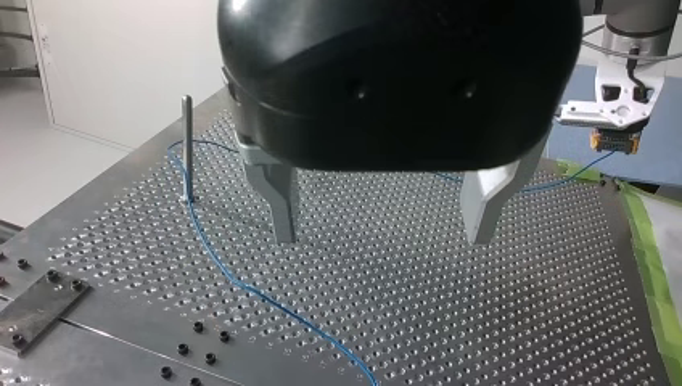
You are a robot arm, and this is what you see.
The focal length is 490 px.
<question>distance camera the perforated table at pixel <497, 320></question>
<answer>Around 61.1 cm.</answer>
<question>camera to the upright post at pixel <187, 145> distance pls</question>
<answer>Its depth is about 63.5 cm.</answer>
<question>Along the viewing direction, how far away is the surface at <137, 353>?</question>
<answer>Its depth is about 48.3 cm.</answer>
